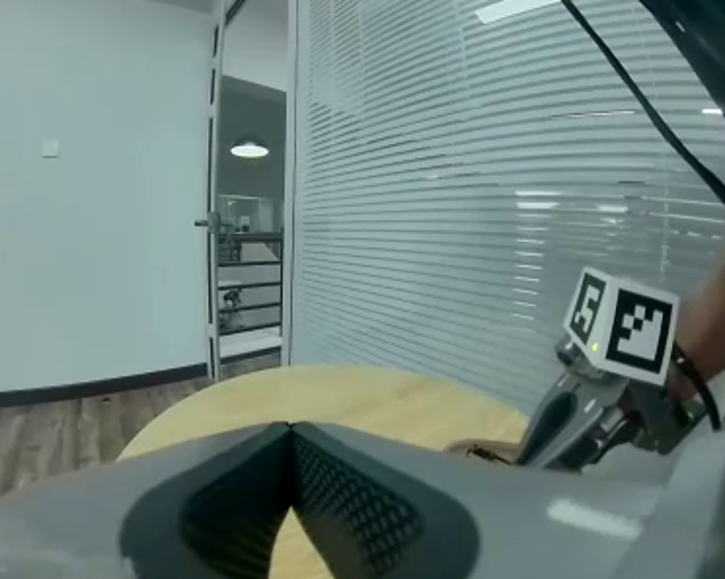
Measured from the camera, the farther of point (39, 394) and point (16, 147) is point (39, 394).
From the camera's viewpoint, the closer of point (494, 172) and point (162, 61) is point (494, 172).
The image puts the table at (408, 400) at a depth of 51.0 centimetres.
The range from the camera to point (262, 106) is 207.9 centimetres.
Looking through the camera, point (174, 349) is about 157.7 centimetres away.
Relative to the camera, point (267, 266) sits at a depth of 242.0 centimetres.
